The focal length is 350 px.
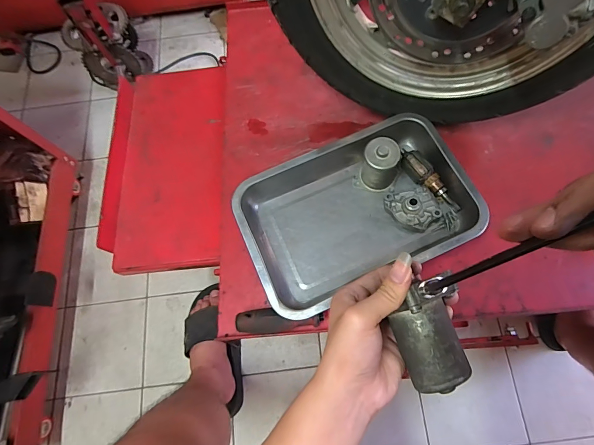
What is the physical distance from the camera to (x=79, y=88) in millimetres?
1108

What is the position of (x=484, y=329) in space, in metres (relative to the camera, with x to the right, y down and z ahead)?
(0.417, 0.238, 0.717)

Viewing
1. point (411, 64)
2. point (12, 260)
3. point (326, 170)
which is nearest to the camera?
point (411, 64)

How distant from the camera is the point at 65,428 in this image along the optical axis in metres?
0.80

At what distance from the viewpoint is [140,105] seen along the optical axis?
2.085 feet

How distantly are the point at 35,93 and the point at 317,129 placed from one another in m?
0.99

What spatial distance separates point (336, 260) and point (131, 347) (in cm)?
60.7

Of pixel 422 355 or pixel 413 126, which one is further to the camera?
pixel 413 126

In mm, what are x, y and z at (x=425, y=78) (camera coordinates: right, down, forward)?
(180, -198, 472)

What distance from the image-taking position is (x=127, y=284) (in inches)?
34.84

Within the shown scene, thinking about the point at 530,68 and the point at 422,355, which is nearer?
the point at 422,355

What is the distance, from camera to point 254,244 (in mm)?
465

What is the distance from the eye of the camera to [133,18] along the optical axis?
1137 millimetres

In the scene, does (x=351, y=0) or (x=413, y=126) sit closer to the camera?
(x=351, y=0)

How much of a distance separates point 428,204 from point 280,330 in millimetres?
264

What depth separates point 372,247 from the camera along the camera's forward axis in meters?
0.49

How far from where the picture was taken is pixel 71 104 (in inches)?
42.93

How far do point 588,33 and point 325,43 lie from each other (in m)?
0.30

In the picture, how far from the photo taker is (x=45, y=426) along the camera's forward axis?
787 mm

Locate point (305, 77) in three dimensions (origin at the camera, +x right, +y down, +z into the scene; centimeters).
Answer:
(1.9, -24.8, 60.9)

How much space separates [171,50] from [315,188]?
85.6 centimetres

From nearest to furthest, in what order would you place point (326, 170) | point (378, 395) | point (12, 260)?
point (378, 395), point (326, 170), point (12, 260)

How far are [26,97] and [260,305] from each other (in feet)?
3.54
